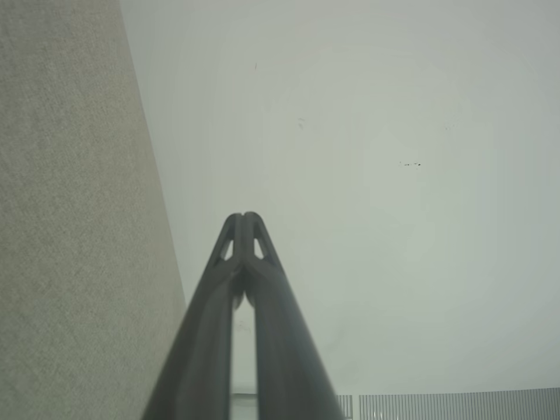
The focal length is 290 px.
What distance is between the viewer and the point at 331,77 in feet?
1.732

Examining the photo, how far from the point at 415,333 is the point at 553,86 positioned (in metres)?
0.761

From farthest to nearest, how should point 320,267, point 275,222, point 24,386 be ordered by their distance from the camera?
point 320,267
point 275,222
point 24,386

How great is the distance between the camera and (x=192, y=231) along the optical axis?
0.703 meters

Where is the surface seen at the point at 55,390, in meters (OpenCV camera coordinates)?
(-0.154, 0.125, 0.181)

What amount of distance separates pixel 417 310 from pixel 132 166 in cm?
92.5

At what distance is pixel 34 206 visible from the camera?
0.162m

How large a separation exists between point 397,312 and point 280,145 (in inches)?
26.40

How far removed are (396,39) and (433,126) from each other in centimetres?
19.5

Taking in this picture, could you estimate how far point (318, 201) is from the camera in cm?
68.7

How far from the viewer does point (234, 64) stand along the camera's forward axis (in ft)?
1.636

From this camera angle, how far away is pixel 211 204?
66.2 cm

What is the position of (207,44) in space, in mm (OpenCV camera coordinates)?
(-126, -288, 476)

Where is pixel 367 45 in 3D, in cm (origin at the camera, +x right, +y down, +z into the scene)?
(15.2, -28.9, 50.3)

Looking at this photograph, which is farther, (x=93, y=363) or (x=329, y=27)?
(x=329, y=27)

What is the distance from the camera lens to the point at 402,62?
52.6 cm

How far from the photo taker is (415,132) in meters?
0.607

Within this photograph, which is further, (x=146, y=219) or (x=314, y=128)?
(x=314, y=128)

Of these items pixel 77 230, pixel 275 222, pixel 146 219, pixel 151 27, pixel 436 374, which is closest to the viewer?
pixel 77 230

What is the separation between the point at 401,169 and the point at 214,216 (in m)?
0.439

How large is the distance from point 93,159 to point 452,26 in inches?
23.52

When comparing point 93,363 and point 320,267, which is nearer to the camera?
point 93,363

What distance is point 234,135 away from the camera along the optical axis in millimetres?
574
